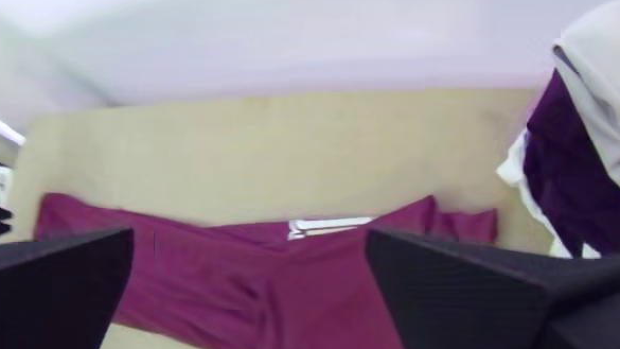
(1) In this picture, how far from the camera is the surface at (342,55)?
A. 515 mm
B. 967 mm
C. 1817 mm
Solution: A
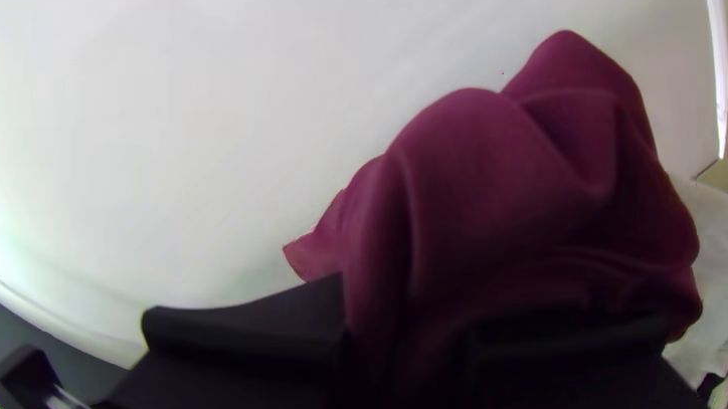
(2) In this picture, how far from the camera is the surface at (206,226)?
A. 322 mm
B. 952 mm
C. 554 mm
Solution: C
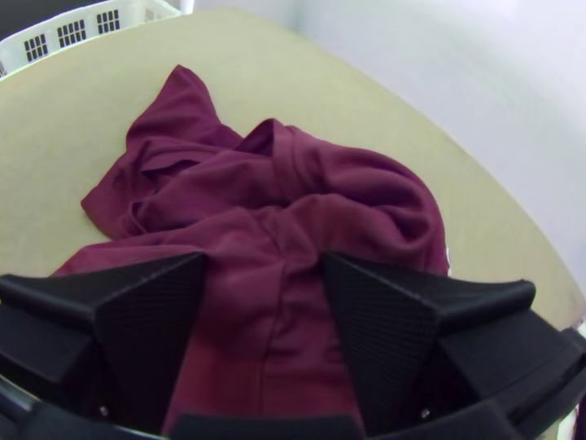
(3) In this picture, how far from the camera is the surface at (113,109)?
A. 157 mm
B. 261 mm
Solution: B
